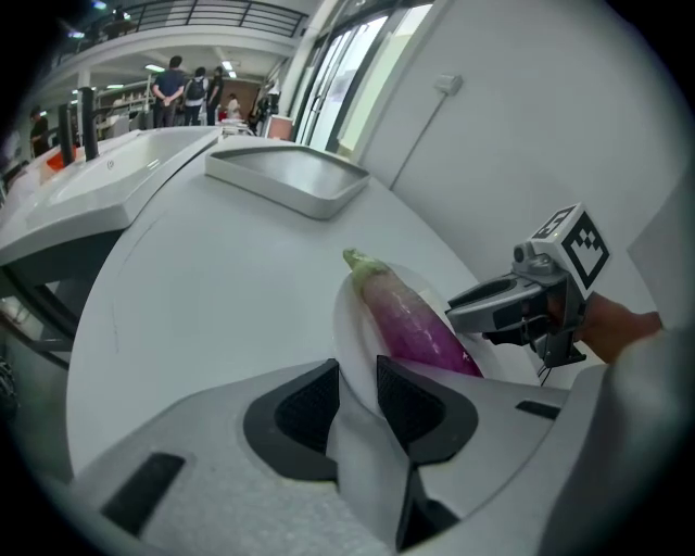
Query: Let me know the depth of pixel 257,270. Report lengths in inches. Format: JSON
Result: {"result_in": 5.7}
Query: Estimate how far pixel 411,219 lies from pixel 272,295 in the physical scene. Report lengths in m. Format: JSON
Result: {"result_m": 0.405}
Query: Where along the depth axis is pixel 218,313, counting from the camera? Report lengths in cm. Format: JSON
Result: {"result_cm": 10.6}
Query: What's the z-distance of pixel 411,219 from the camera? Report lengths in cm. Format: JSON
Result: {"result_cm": 41.8}
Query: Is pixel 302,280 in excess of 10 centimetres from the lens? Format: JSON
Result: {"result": true}
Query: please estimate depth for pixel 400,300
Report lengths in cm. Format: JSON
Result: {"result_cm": 12.6}
